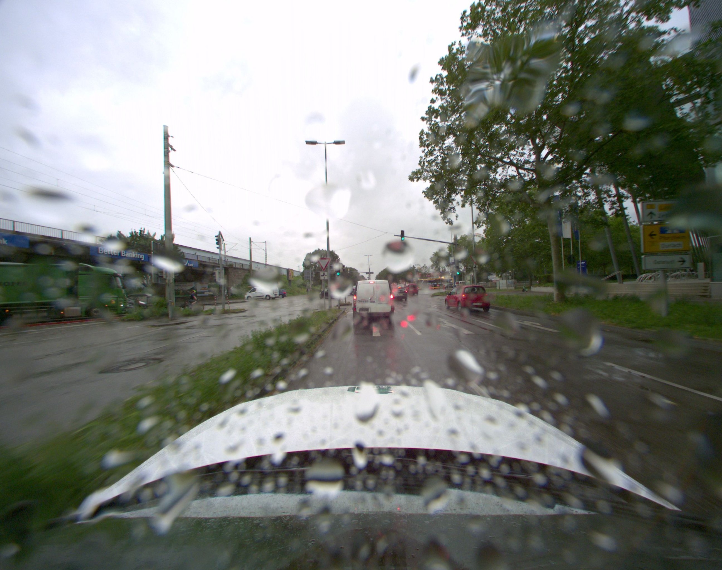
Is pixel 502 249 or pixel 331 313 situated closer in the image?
pixel 331 313

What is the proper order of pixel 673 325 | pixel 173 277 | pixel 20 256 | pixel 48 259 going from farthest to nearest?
pixel 48 259, pixel 20 256, pixel 173 277, pixel 673 325

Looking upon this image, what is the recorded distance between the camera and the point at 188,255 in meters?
80.0

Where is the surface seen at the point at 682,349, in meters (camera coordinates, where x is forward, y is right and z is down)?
(6.41, 7.52, 1.56)

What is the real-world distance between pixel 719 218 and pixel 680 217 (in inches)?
32.4

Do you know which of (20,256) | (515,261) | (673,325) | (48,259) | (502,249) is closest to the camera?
(673,325)

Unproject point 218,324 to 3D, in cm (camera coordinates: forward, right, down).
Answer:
(2069, -1133, 314)

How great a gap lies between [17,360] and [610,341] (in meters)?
15.9

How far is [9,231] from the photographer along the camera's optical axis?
68.8ft

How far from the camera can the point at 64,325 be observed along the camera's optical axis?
17.9 metres

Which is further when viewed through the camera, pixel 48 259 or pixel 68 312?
pixel 48 259

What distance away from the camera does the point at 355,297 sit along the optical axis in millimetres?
10763

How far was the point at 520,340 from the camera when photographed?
23.4 feet

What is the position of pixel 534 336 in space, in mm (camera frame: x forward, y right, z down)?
(7632, 4753, 1488)

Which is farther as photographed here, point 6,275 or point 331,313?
point 6,275

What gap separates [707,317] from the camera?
7.37 metres

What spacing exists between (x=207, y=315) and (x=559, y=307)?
20.9 meters

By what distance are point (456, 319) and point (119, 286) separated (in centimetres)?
2350

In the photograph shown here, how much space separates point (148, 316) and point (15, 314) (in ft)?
26.3

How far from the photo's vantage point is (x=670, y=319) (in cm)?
785

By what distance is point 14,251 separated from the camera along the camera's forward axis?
2123 cm

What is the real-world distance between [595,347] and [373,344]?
6634mm

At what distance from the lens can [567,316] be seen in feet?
35.0
